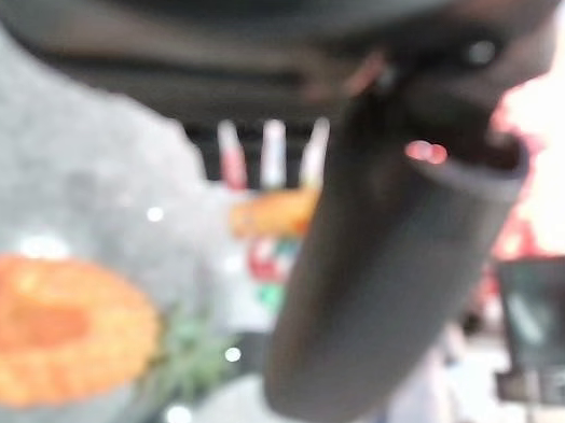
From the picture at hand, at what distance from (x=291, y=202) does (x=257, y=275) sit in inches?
4.16

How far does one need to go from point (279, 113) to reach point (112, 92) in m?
0.03

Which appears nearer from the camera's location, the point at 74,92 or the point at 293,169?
the point at 293,169

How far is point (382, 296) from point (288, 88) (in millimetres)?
42

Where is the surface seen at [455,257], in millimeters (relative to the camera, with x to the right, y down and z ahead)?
(28, 8, 54)

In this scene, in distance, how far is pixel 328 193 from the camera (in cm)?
6.6

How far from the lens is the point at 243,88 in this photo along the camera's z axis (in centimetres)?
6.0

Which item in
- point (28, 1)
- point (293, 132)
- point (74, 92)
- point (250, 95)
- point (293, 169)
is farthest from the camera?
point (74, 92)

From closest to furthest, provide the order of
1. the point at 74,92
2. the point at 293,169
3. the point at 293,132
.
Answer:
the point at 293,132 < the point at 293,169 < the point at 74,92

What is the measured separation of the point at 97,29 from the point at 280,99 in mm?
33

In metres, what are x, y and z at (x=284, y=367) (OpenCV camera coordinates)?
(0.000, 0.040, 0.083)

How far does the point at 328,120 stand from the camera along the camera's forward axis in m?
0.08

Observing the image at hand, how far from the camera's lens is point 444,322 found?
0.208ft

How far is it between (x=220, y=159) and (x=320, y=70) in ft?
0.37

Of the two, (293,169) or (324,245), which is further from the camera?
(293,169)

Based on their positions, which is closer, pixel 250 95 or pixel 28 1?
pixel 28 1

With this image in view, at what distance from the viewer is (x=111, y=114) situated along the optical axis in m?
0.67

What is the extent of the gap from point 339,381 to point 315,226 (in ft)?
0.12

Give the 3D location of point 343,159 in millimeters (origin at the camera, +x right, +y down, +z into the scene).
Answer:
(12, -10, 63)

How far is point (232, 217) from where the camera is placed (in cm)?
45.5

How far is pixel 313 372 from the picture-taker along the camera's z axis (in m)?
0.08

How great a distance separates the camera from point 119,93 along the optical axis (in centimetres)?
6.1

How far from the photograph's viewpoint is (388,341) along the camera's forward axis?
0.07m
